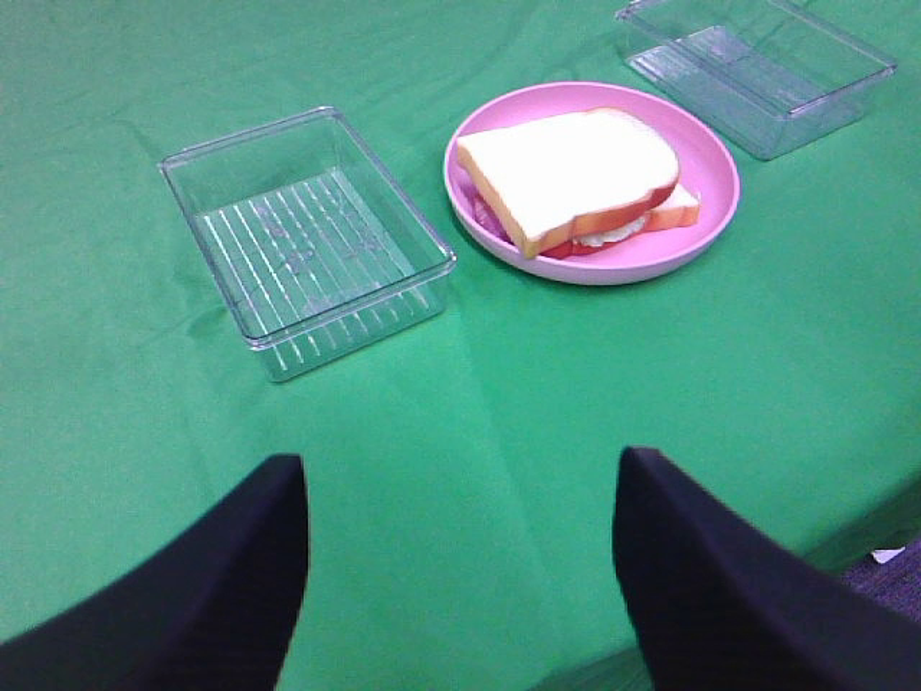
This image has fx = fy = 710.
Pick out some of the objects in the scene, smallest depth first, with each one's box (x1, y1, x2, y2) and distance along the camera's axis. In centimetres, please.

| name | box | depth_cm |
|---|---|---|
| sandwich | [456, 108, 699, 259] | 47.7 |
| clear plastic container | [160, 107, 456, 381] | 50.0 |
| pink plate | [443, 82, 740, 285] | 52.9 |
| clear plastic container | [616, 0, 897, 160] | 64.2 |

